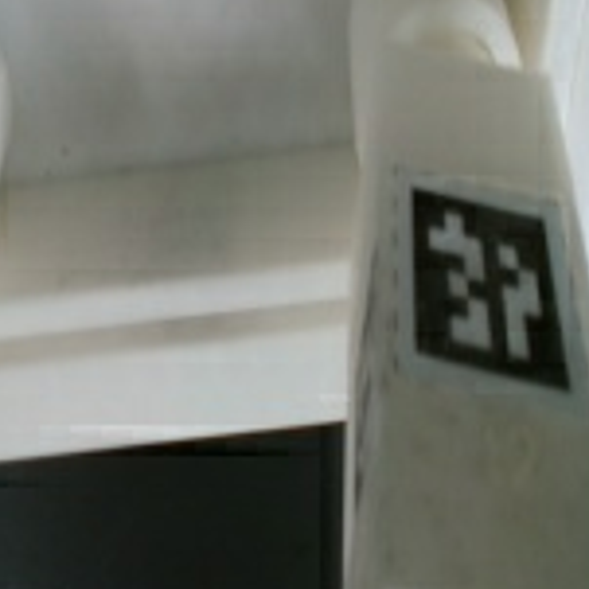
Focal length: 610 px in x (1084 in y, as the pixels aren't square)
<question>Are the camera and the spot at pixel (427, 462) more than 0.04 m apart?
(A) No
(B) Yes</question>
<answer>(B)</answer>
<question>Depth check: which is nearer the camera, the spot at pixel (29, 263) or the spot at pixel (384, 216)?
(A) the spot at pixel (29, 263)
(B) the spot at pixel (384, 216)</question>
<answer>(B)</answer>
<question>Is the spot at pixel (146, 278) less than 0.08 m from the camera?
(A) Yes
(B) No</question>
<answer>(B)</answer>
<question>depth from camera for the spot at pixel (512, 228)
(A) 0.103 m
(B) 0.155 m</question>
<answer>(A)</answer>
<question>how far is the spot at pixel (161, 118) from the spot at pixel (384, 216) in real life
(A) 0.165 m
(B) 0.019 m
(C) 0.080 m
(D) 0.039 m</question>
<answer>(C)</answer>
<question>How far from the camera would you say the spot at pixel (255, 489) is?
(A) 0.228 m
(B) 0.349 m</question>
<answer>(A)</answer>
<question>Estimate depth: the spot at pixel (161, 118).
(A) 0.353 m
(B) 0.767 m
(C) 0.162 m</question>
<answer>(C)</answer>
